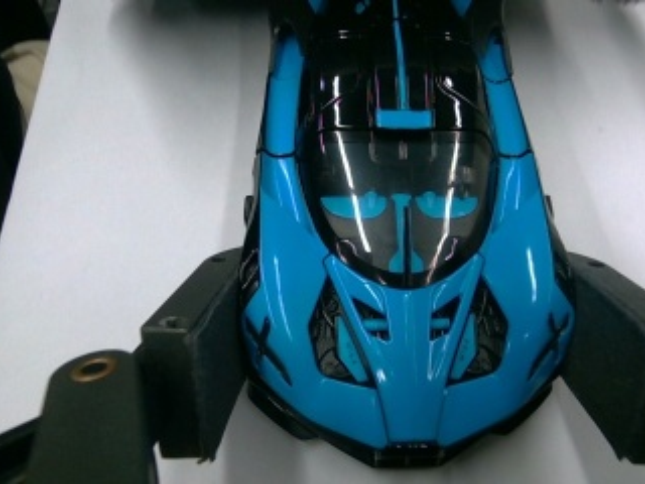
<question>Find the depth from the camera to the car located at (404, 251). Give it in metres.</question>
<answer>Roughly 0.075 m from the viewpoint.</answer>
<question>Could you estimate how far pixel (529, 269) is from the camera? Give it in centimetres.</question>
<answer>I'd estimate 7.5 cm.</answer>
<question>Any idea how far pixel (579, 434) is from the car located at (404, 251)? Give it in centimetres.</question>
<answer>Close to 6.2 cm.</answer>
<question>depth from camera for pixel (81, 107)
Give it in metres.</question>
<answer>About 0.142 m.</answer>
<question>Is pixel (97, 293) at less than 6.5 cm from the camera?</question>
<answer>No</answer>
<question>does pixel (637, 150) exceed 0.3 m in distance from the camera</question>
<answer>No</answer>
